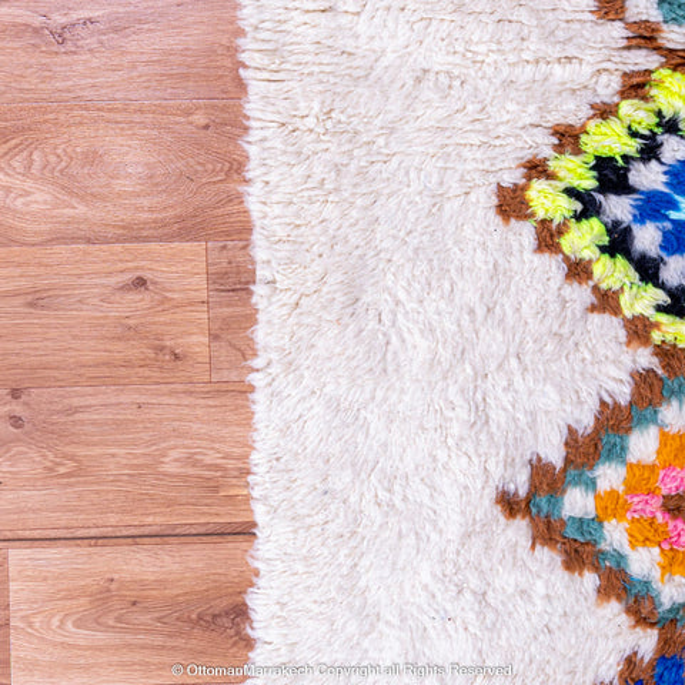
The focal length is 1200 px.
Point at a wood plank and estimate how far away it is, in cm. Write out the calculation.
Position in the image: (230, 310)
Endpoints: (229, 243), (231, 380)
Apparent size = √((231 - 229)² + (380 - 243)²) = 137 px
Actual size ≈ 19.0 cm
Distance from the camera = focal length × actual size / apparent size = 1200 × 19.0 / 137 = 166.4 cm
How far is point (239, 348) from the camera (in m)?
1.664
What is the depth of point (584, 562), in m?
1.658
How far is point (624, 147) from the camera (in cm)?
166.1
